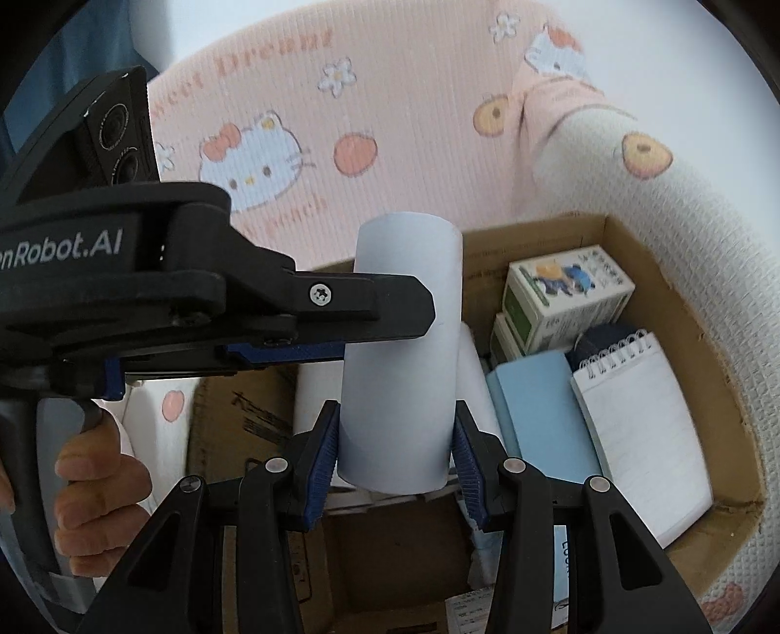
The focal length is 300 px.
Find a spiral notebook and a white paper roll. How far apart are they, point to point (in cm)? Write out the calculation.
Spiral notebook: pixel (627, 388), depth ≈ 12.7 cm
White paper roll: pixel (399, 386), depth ≈ 9.7 cm
Gap in the image plane ≈ 13.2 cm
Depth gap = 12.7 - 9.7 = 3.0 cm
Straight-line distance = √(gap in the image plane² + depth gap²) = √(13.2² + 3.0²) = 13.5 cm
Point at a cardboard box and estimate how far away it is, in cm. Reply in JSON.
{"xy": [556, 296], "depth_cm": 15.9}
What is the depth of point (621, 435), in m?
0.117
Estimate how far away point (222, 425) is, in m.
0.141
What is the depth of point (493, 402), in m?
0.171
